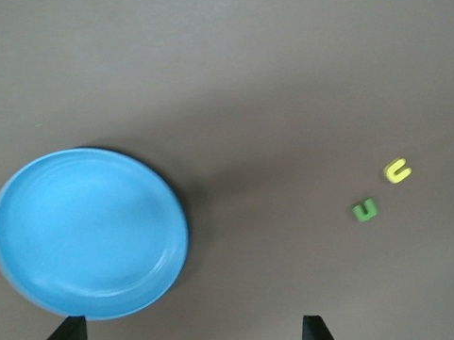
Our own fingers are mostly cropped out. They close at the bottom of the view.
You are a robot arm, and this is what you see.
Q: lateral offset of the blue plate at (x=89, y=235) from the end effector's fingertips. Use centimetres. 13cm to the left
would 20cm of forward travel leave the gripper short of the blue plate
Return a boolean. True
